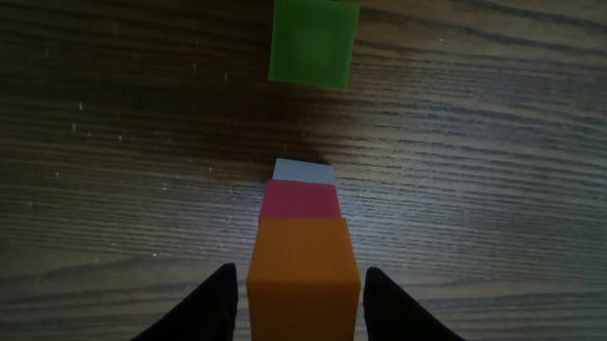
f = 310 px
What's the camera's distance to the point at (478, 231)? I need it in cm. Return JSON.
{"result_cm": 15.5}

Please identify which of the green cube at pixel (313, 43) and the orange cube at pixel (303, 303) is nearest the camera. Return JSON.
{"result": "orange cube"}

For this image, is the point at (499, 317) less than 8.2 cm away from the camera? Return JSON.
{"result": false}

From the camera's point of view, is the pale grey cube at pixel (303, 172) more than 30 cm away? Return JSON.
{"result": false}

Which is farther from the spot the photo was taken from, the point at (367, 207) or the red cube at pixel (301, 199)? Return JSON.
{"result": "point at (367, 207)"}

